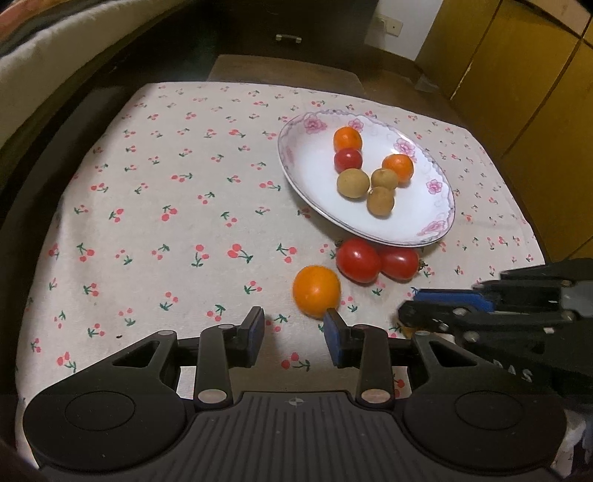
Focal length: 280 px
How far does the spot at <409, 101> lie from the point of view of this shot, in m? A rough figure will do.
The depth is 1.07m.

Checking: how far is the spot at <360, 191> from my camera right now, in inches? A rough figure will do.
9in from the camera.

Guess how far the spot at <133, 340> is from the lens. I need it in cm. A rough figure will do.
Its depth is about 15cm.

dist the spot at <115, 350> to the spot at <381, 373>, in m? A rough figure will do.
Somewhere around 0.16m.

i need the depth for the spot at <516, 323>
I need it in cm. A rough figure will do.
Roughly 9cm.

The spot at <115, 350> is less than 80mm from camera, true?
no

